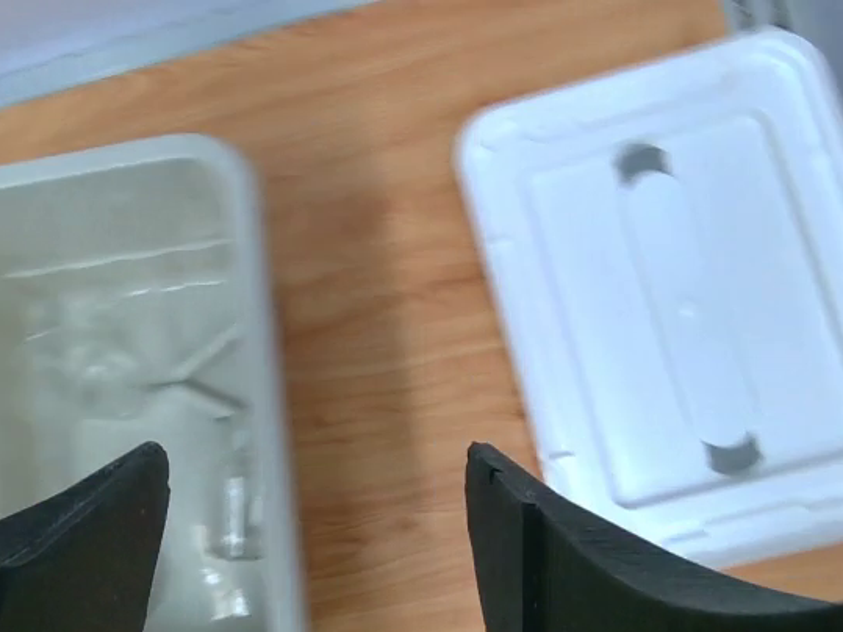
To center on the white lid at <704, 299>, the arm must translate right.
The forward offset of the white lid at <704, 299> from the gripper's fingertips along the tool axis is 20.9 cm.
